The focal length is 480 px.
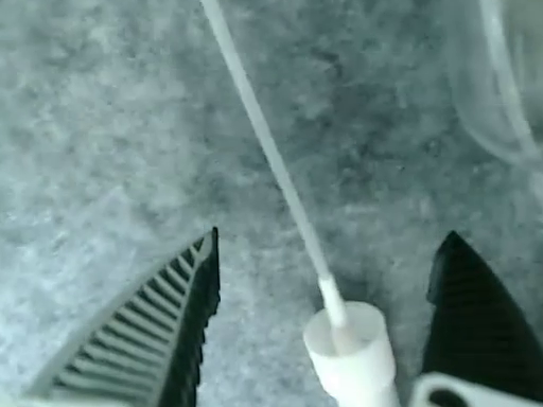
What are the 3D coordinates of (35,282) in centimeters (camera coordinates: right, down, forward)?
(-7.0, 2.3, 14.3)

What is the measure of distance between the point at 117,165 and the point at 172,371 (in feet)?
0.206

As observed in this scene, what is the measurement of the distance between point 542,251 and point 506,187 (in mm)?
22

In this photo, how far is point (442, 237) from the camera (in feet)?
0.429

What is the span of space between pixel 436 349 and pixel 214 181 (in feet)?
0.227

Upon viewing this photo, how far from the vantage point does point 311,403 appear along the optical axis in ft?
0.504

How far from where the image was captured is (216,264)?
12.2cm

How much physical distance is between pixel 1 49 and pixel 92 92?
0.024 metres

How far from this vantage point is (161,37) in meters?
0.116

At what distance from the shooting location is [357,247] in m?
0.133

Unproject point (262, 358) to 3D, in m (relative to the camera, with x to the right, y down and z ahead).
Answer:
(-0.003, 0.048, 0.149)

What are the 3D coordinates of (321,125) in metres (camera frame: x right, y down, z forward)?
(0.013, -0.020, 0.122)

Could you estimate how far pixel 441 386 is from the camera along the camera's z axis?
0.077 m

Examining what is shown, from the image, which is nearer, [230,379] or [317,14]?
[317,14]

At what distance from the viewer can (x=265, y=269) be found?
137mm

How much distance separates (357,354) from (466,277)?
0.038 m

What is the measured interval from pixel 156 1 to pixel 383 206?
0.077m

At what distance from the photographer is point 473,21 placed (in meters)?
0.111

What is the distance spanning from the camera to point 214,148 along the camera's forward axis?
0.412 feet

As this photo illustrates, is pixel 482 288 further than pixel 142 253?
No
